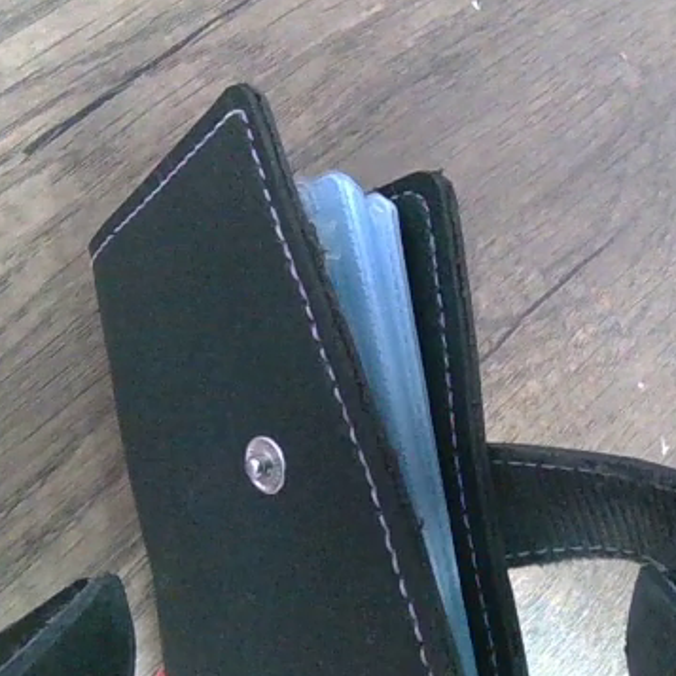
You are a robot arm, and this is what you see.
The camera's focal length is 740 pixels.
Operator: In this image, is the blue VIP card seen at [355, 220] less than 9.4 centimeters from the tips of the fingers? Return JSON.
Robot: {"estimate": true}
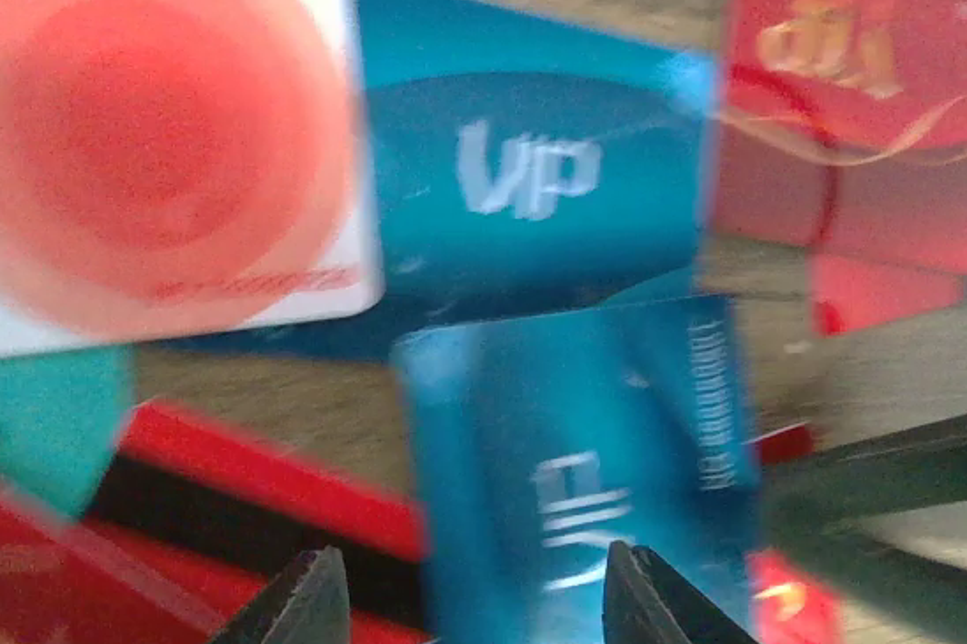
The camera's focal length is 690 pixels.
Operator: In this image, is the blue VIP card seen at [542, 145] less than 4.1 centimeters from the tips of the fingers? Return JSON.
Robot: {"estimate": false}
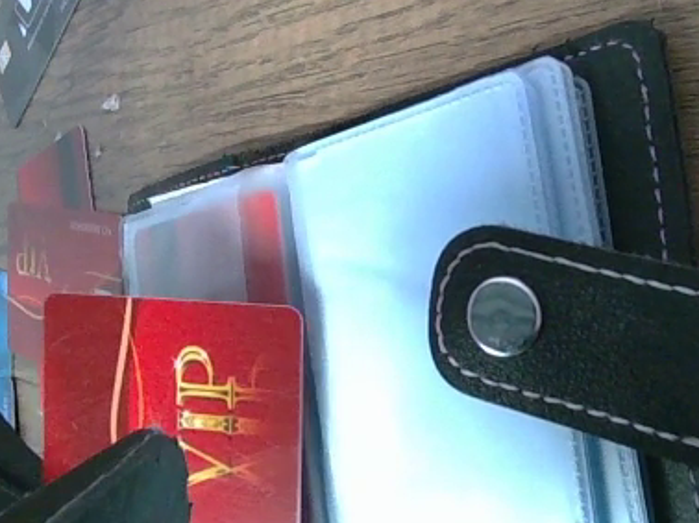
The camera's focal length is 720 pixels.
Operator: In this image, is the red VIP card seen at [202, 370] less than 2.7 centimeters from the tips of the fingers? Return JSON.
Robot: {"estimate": false}
